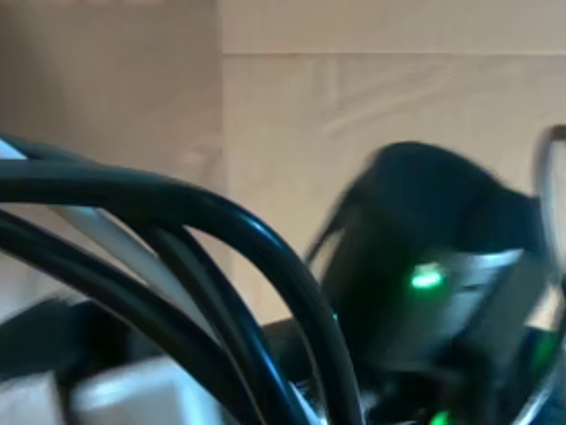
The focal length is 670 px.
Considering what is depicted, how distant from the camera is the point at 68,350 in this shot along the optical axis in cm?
19.8

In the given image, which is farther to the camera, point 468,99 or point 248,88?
point 248,88

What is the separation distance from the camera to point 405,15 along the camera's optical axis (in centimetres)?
84.7

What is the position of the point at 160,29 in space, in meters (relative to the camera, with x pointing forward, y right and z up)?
(0.720, -0.125, 0.189)

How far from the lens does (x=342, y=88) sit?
0.89 meters

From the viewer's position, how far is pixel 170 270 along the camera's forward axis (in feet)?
0.27

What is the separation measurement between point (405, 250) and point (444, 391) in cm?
7.5

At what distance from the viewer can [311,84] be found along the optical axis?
0.90 metres

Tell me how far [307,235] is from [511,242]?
0.75 metres

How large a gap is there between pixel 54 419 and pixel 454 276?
43.1cm

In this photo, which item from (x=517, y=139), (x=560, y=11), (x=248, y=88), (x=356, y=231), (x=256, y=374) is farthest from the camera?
(x=248, y=88)

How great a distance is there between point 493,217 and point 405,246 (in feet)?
0.12

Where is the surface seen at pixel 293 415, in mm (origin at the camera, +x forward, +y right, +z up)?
(75, 1, -23)

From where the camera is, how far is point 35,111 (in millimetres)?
507

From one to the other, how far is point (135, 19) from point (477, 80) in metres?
0.43

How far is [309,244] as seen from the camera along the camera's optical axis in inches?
37.74

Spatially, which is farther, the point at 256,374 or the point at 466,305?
the point at 466,305

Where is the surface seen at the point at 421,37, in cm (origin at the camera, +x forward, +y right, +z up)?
(85.0, 18.0, 22.4)

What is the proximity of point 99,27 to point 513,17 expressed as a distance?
1.658 feet

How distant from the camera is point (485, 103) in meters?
0.86

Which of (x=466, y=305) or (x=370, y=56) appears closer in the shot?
(x=466, y=305)

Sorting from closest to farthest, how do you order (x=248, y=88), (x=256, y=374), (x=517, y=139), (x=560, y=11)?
(x=256, y=374), (x=560, y=11), (x=517, y=139), (x=248, y=88)

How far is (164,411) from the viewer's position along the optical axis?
0.461 ft
